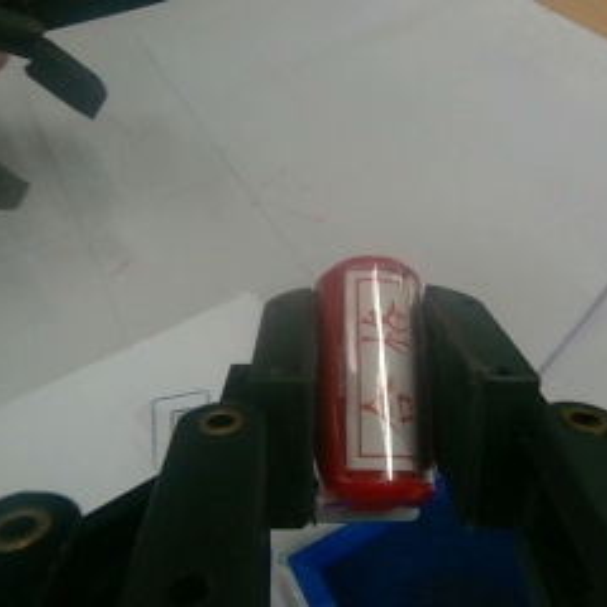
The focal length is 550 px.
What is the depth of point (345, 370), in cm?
8.9
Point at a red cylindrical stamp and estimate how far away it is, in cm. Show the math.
Position in the image: (375, 459)
Opposite edges: (374, 259), (374, 509)
Size in the image = 509 - 259 = 250 px
Real size ≈ 4.1 cm
Depth = focal length · real size / size in the image = 550 · 4.1 / 250 = 9.0 cm
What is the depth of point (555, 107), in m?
0.353
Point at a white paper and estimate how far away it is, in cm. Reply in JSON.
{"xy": [69, 441], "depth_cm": 22.0}
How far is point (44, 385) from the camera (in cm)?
23.7
